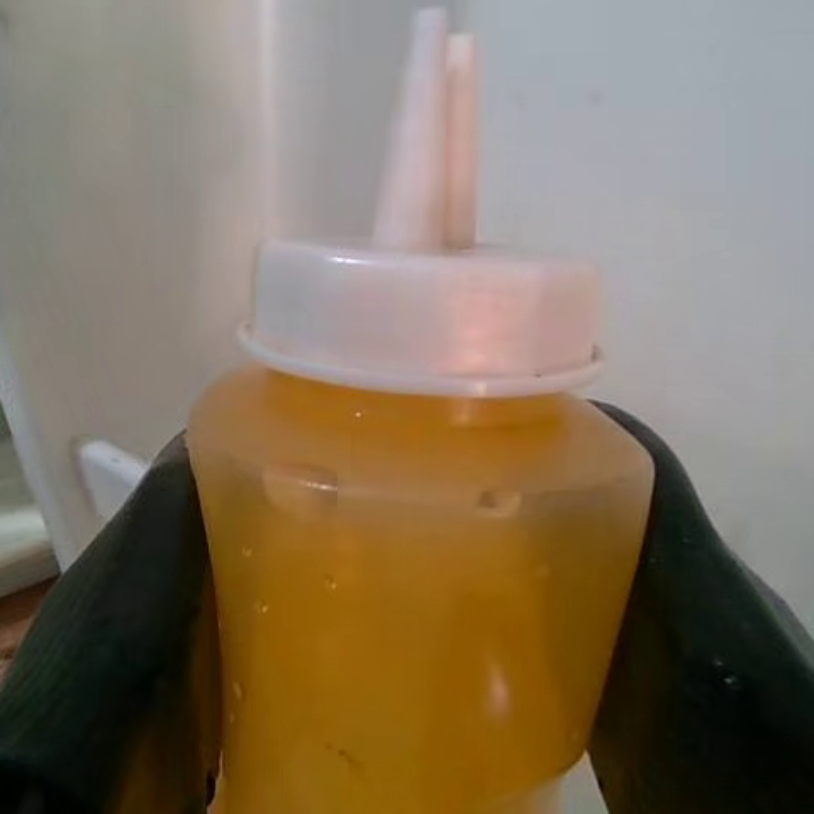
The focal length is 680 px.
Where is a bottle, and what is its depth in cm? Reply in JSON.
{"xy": [426, 516], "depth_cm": 5.6}
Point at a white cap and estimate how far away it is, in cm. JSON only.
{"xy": [429, 314], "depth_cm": 5.8}
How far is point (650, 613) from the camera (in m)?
0.06
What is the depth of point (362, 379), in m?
0.06
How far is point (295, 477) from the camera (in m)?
0.06
